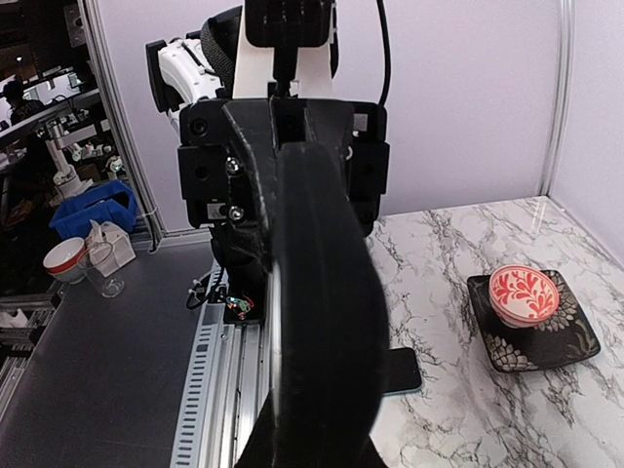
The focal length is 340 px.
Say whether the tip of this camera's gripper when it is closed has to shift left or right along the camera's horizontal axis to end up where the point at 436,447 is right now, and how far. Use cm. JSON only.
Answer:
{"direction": "right", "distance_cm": 15.5}

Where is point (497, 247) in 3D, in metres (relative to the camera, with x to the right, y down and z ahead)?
(0.387, 0.031, 0.596)

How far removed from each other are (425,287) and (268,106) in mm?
494

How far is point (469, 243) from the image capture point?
62.2 centimetres

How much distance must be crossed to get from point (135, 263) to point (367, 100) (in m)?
0.624

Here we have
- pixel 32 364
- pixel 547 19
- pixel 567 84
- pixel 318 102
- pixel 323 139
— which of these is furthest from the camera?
pixel 567 84

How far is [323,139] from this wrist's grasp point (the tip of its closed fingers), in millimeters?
87

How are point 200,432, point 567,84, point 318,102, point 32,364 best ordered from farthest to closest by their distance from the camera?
point 567,84 → point 32,364 → point 200,432 → point 318,102

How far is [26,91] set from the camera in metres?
2.534

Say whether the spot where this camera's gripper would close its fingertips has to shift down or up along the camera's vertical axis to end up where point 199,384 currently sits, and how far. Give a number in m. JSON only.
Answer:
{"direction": "down", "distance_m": 0.169}

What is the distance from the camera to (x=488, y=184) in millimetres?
769

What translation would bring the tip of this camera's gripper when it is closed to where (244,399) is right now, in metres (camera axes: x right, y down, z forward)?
(-0.081, 0.174, 0.317)

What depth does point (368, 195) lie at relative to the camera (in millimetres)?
179

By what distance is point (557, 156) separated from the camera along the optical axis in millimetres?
699

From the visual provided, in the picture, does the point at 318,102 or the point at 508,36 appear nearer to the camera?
the point at 318,102

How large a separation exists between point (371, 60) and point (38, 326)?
896 millimetres

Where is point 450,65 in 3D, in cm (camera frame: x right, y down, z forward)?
(31.3, -35.3, 61.0)

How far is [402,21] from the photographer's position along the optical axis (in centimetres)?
56.0

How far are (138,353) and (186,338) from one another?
0.292 ft

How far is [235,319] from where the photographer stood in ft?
1.725

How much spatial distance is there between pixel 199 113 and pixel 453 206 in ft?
2.573

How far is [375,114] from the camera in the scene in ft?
0.534

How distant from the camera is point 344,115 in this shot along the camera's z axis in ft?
0.427

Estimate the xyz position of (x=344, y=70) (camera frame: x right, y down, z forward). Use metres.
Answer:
(0.081, -0.320, 0.615)

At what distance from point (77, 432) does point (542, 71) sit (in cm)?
117.1

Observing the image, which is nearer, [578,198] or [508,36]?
[508,36]
